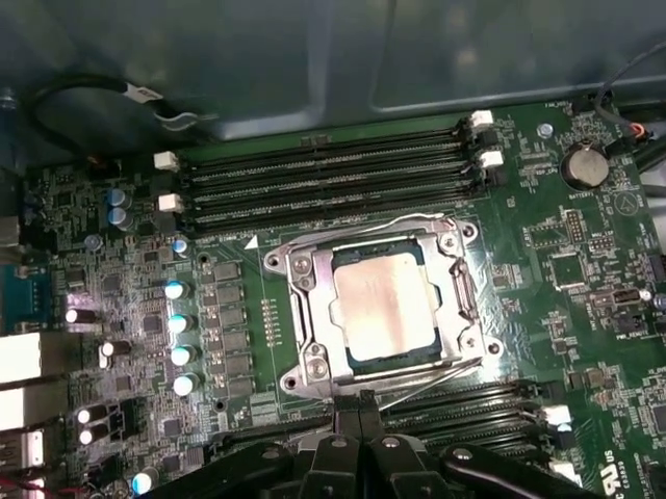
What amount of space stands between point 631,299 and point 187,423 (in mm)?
205

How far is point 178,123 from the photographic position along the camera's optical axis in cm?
18.2

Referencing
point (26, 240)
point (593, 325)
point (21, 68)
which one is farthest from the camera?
point (593, 325)

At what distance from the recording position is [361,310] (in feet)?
0.601

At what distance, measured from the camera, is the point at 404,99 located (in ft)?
0.641

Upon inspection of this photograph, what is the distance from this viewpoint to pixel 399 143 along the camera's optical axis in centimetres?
20.2

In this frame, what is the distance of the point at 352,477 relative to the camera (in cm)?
9.1

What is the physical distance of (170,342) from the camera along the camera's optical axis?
0.185 meters

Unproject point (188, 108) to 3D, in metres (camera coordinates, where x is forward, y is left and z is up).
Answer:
(0.179, 0.062, 0.063)

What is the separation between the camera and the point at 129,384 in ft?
0.593

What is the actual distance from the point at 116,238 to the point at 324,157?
0.106m

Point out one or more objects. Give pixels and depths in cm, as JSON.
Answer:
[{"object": "cpu cover", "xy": [313, 313], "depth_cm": 18.5}]

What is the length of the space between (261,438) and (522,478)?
113 millimetres

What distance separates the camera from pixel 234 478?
9.5 cm

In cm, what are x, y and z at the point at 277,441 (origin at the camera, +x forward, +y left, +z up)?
(17.7, 2.3, -8.1)

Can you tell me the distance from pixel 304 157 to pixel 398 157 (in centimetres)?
4.6

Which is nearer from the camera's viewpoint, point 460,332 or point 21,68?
point 21,68

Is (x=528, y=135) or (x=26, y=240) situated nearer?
(x=26, y=240)
